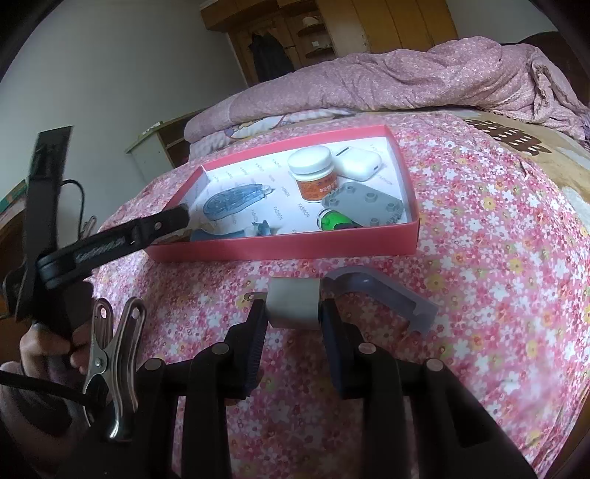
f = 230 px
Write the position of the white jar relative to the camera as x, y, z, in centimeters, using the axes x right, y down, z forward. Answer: (1.3, -7.1, 18.7)
